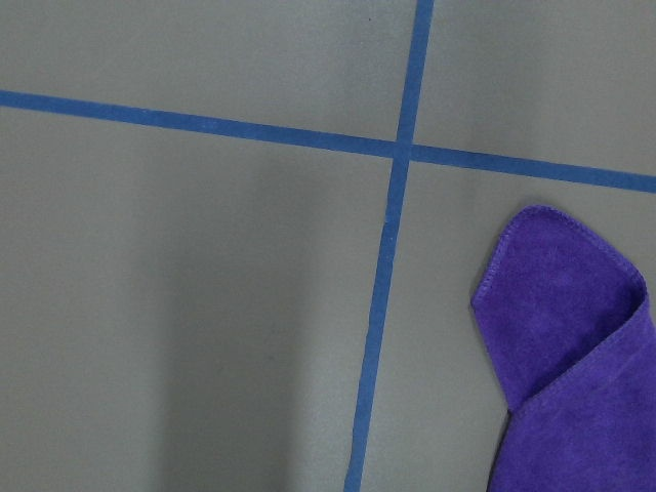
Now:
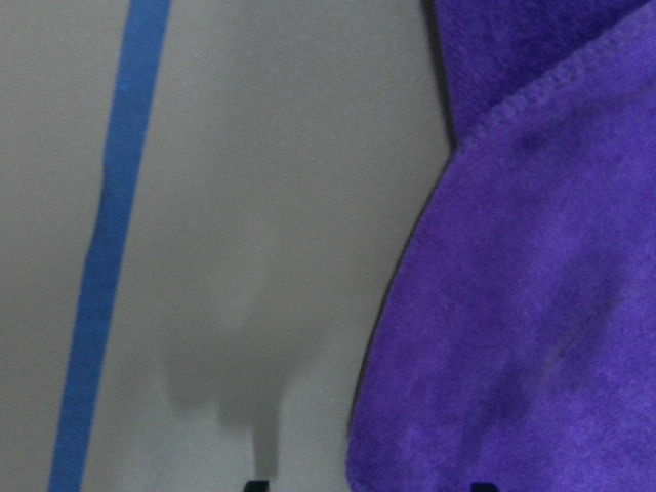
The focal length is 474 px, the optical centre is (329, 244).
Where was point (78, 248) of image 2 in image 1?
[341, 473]
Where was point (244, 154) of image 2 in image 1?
[412, 424]
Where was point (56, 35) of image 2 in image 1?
[332, 384]
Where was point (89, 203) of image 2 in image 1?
[345, 452]
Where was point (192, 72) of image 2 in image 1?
[387, 392]
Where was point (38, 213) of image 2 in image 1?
[324, 458]
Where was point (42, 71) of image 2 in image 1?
[326, 399]
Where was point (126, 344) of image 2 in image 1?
out of view
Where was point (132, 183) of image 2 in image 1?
[364, 442]
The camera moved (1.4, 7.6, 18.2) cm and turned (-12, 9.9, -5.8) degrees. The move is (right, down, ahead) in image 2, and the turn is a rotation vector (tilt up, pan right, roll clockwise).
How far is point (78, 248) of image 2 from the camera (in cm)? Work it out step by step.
In image 1: (341, 473)
Lens distortion: small
With the camera's turn undone = (341, 473) rotated by (12, -9.9, 5.8) degrees = (243, 359)
Parallax in x = 243 − 78 = 165 px
Pixels from centre = 243 − 329 = -86 px
Depth = (focal length × move right − pixels from centre × move ahead) / parallax = (474 × 1.4 − (-86) × 18.2) / 165 = (663.6 − (-1565.2)) / 165 = 2228.8 / 165 = 13.5 cm
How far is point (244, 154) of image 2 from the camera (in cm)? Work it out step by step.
In image 1: (412, 424)
Lens distortion: small
With the camera's turn undone = (412, 424) rotated by (12, -9.9, 5.8) degrees = (314, 319)
Parallax in y = 319 − 154 = 165 px
Pixels from centre = 319 − 244 = 75 px
Depth = (focal length × move down − pixels from centre × move ahead) / parallax = (474 × 7.6 − 75 × 18.2) / 165 = (3602.4 − 1365) / 165 = 2237.4 / 165 = 13.6 cm
